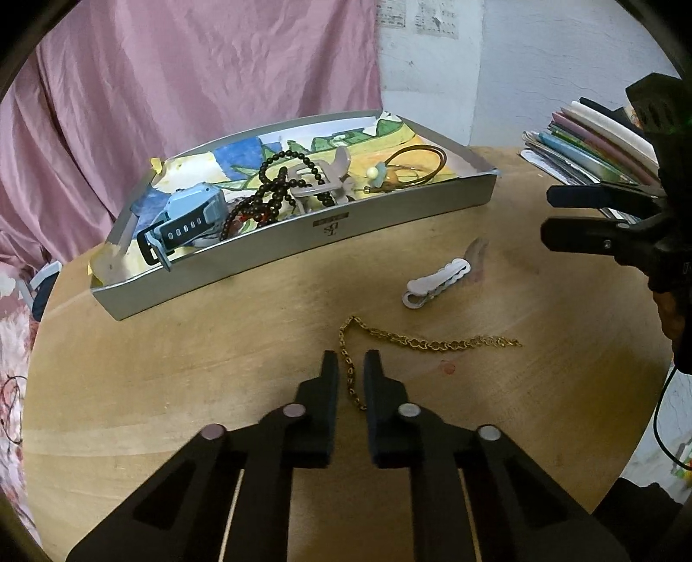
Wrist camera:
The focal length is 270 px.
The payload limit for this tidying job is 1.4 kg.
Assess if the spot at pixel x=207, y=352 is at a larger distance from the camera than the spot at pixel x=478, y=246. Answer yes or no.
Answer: No.
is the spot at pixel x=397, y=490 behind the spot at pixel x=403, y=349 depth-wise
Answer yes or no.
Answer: No.
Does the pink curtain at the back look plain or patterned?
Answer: Plain, with folds
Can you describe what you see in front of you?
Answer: You are facing a wooden table with a few small accessories on it and a shallow open box holding more of them. Behind the table are a pink curtain and a pale wall, and a stack of papers or books sits at the right. Dark gripper jaws show at the bottom, and another dark gripper is at the right edge.
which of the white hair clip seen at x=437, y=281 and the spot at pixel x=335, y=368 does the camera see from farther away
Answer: Probably the white hair clip seen at x=437, y=281.
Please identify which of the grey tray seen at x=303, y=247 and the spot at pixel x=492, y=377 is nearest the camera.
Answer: The spot at pixel x=492, y=377 is the nearer one.
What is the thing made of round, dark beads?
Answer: A beaded string, like a necklace or bracelet
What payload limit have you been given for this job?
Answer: The payload limit for this job is 1.4 kg.
